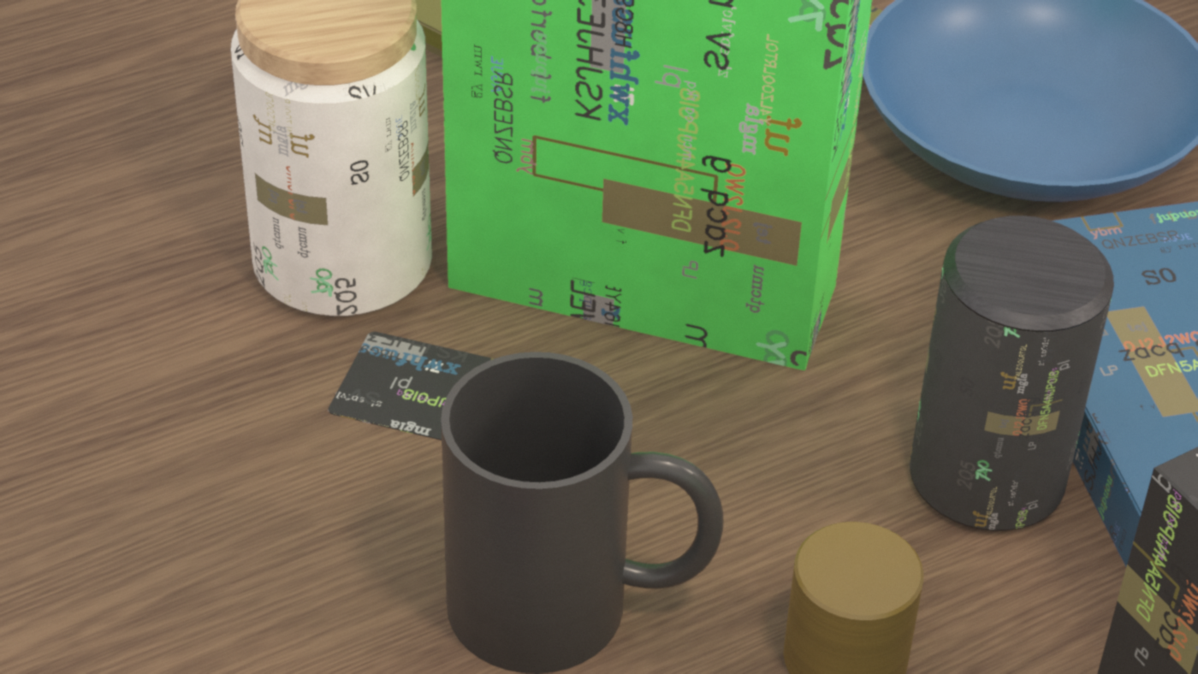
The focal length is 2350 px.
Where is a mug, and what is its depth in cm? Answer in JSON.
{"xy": [549, 537], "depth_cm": 86.0}
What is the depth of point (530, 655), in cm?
90.6
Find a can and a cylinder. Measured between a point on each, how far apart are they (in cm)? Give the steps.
Can: at (1009, 371), depth ≈ 90.6 cm
Cylinder: at (852, 602), depth ≈ 87.4 cm
Offset in the image plane ≈ 10.7 cm
Depth offset = 90.6 - 87.4 = 3.2 cm
Straight-line distance = sqrt(offset in the image plane^2 + depth offset^2) = sqrt(10.7^2 + 3.2^2) = 11.2 cm
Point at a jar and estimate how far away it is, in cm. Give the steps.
Location: (334, 150)
Opposite edges: (242, 159), (428, 153)
Span in pixels = sqrt((428 - 242)^2 + (159 - 153)^2) = 186 px
Actual span ≈ 8.0 cm
Distance from the camera = focal length * actual span / span in pixels = 2350 * 8.0 / 186 = 101.1 cm
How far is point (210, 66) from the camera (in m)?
1.189
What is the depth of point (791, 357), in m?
1.036
